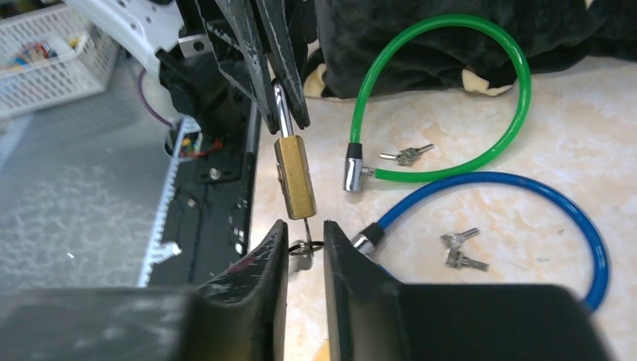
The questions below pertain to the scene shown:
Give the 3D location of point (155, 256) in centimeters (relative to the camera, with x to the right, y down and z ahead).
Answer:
(-20.3, 9.1, 40.2)

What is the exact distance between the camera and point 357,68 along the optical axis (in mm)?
436

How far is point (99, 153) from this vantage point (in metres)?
0.530

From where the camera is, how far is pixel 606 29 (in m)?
0.380

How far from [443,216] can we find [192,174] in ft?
1.107

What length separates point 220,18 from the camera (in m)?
0.165

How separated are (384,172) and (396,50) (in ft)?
0.486

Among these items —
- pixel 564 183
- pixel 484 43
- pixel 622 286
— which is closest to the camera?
pixel 622 286

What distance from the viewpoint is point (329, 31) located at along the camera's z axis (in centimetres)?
43.9

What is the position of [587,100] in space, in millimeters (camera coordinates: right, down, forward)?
(337, -103, 403)

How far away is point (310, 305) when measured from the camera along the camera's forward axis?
1.114 feet

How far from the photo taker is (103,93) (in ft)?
2.043

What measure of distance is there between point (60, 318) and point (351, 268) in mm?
68

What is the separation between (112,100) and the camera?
60.5cm

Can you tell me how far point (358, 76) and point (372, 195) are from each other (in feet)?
0.556

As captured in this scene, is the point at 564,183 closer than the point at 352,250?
No

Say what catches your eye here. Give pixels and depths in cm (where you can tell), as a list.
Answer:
- blue cable lock [556, 218]
- padlock [294, 177]: 11.9 cm
- key [304, 244]
- green cable lock [488, 143]

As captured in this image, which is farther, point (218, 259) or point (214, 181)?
point (214, 181)
